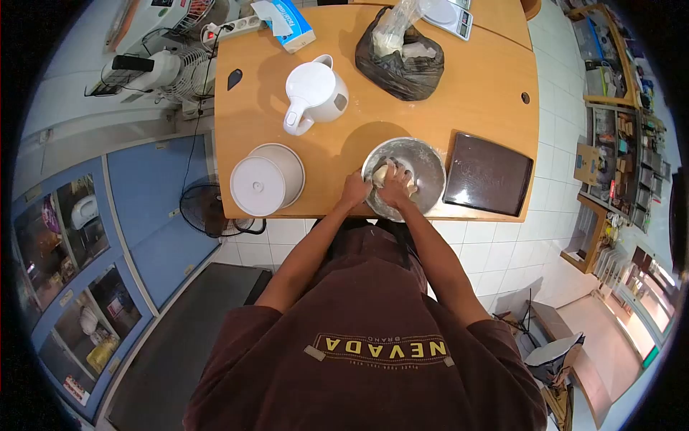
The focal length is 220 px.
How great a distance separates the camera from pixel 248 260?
1.703m

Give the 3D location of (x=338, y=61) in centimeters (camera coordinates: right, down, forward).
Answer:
(-3.0, -47.7, 52.3)

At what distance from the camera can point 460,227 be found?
4.850 ft

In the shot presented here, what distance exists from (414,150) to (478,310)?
1.578 feet

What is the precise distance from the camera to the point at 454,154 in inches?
24.41

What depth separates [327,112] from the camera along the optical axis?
531 mm

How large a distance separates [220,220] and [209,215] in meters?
0.078

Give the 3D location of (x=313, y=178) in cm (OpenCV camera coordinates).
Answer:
(-10.8, -13.8, 66.3)

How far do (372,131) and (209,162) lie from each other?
123.8 cm

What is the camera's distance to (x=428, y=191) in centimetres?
64.2

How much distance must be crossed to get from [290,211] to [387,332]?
1.717 feet

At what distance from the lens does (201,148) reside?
1.232 m

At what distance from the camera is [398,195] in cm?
56.2

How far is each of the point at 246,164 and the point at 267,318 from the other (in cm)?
41.8

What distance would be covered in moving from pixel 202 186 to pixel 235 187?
0.769 m

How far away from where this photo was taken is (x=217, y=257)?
1482 millimetres

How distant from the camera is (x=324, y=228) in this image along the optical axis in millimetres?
478

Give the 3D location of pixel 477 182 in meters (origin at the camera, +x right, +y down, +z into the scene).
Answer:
(0.445, -0.143, 0.660)
